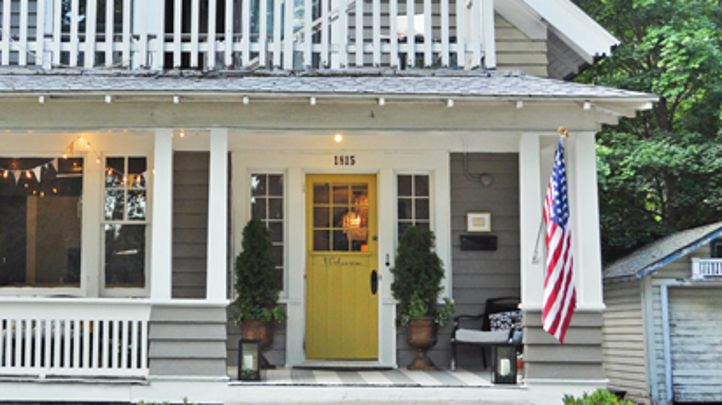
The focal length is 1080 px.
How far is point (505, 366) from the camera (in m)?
9.08
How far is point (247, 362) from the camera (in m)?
9.12
